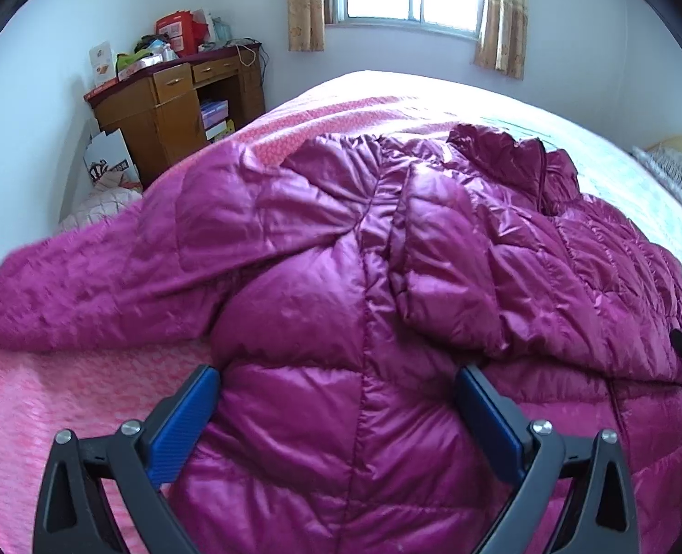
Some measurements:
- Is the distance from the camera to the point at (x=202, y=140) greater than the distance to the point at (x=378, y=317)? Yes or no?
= Yes.
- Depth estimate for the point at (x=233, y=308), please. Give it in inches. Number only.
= 4.3
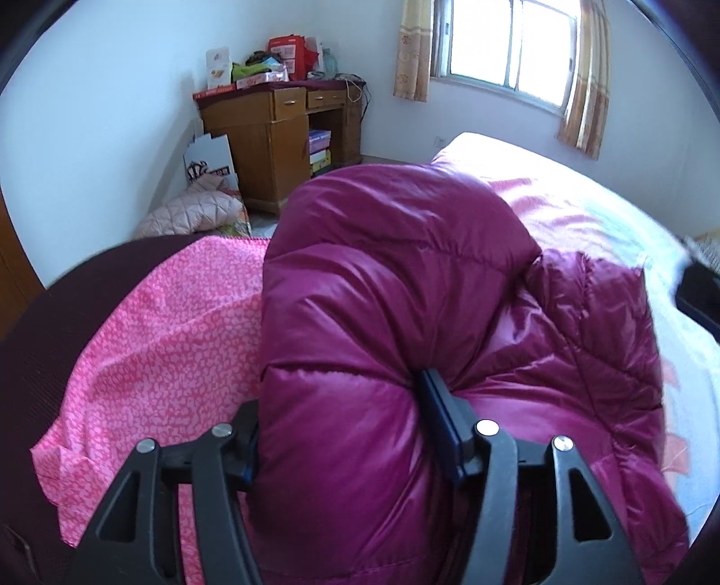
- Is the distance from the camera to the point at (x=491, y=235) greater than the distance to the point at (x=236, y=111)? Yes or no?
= No.
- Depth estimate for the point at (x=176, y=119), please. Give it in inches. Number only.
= 39.2
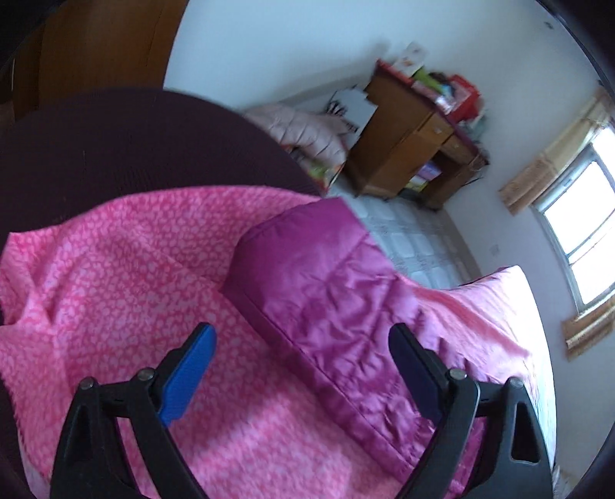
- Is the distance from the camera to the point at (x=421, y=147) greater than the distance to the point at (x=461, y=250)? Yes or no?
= No.
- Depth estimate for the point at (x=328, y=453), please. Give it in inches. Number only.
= 3.6
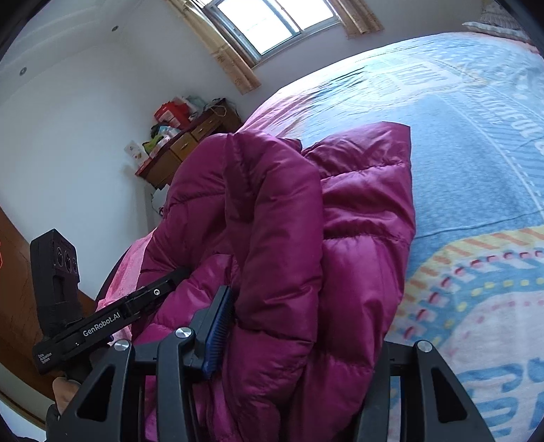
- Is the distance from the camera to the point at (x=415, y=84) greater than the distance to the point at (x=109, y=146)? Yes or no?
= No.
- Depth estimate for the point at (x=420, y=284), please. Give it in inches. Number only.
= 4.1
